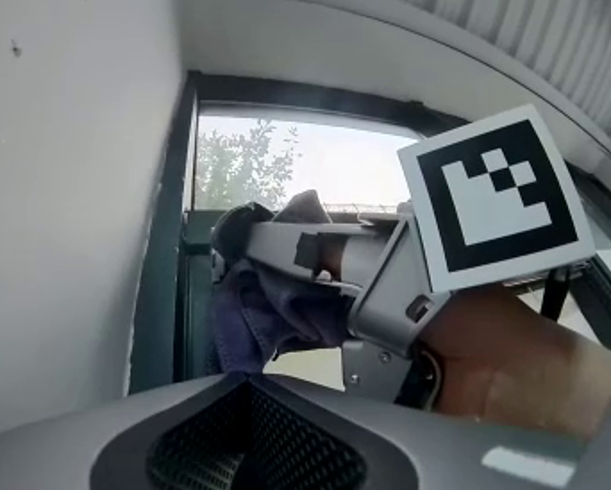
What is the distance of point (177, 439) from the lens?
60 mm

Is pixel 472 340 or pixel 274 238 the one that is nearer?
pixel 472 340

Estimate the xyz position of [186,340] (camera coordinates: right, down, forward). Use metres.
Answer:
(-0.092, 0.078, 0.193)

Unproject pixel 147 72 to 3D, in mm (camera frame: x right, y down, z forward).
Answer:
(-164, -194, 232)

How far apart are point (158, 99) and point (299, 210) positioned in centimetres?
28.3

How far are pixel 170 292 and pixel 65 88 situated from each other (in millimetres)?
164

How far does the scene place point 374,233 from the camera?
0.135 meters

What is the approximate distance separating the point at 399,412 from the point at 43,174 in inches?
5.79

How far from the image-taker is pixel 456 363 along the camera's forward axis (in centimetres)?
11.5

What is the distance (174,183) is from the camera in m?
0.308

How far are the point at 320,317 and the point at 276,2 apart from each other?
1022 millimetres

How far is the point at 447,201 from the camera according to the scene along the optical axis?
0.101 metres

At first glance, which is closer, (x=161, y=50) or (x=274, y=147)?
(x=161, y=50)

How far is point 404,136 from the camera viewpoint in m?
1.165

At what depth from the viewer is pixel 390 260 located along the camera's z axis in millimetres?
115

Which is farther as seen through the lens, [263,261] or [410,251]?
[263,261]

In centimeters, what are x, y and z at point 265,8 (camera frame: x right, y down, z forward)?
(-9.3, -79.4, 73.0)

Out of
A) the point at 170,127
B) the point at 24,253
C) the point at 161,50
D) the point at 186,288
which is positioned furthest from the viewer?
the point at 170,127

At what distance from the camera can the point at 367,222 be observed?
136 millimetres

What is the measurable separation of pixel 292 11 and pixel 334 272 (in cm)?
101.6

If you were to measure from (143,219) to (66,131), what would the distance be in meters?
0.156

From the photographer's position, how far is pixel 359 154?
103.3cm

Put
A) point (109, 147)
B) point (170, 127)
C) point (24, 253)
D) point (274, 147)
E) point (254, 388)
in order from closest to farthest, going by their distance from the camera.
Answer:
point (24, 253)
point (254, 388)
point (109, 147)
point (170, 127)
point (274, 147)
